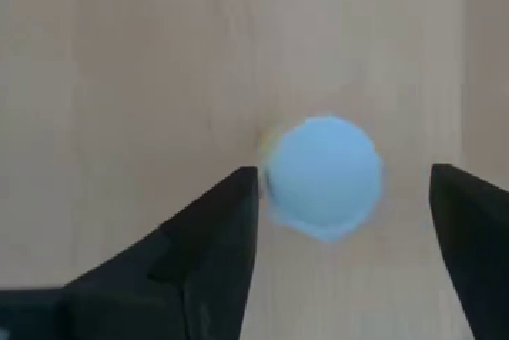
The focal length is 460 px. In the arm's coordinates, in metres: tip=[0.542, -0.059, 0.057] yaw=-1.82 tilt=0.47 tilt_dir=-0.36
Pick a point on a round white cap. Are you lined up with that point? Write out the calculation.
Round white cap: at (324, 177)
Going straight down, the gripper lands at: (341, 184)
Offset right in the image: about -0.005 m
Offset up in the image: about 0.002 m
Image right, in the arm's axes = (cos(yaw), sin(yaw)) = (cos(-1.82), sin(-1.82)) = (-0.247, -0.969)
Image up, in the arm's axes = (-sin(yaw), cos(yaw)) = (0.969, -0.247)
Move = offset right * image right + offset up * image up = -0.005 * (-0.247, -0.969) + 0.002 * (0.969, -0.247) = (0.003, 0.004) m
New position = tip + move = (0.542, -0.059) + (0.003, 0.004) = (0.545, -0.055) m
Length of the move = sqrt(0.003^2 + 0.004^2) = 0.005 m
Lined up (within 0.02 m)? 0.005 < 0.02, so yes
